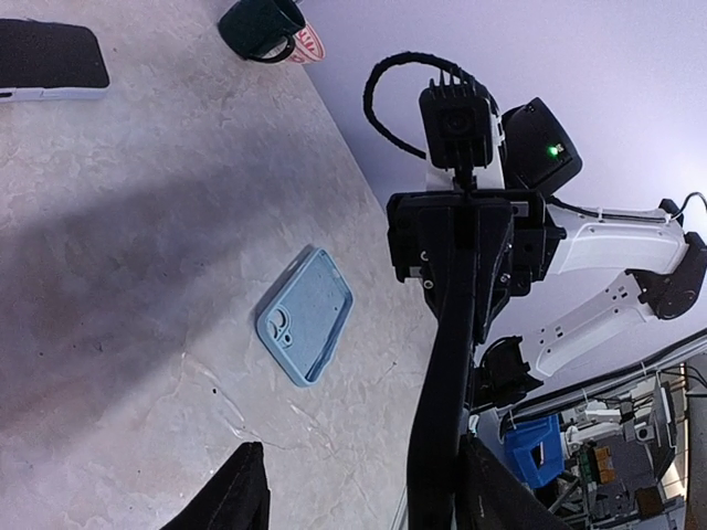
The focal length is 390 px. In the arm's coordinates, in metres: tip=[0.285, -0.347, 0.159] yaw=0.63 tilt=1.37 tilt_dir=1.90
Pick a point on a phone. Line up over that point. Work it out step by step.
Phone: pixel (50, 60)
Spot straight below the gripper: (359, 458)
Offset right in the picture ≈ -0.177 m
Offset up in the picture ≈ 0.206 m
Picture right, in the arm's axes = (cos(yaw), sin(yaw)) = (cos(0.63), sin(0.63)) = (0.808, 0.589)
Picture up, in the arm's axes = (-sin(yaw), cos(yaw)) = (-0.589, 0.808)
Move = offset right * picture right + offset up * picture up = -0.177 * (0.808, 0.589) + 0.206 * (-0.589, 0.808) = (-0.264, 0.062) m
New position = tip + move = (0.285, -0.347) + (-0.264, 0.062) = (0.021, -0.285) m
Distance to move = sqrt((-0.264)^2 + 0.062^2) = 0.271 m
Lined up to begin with (within 0.02 m)? 0.271 >= 0.02, so no
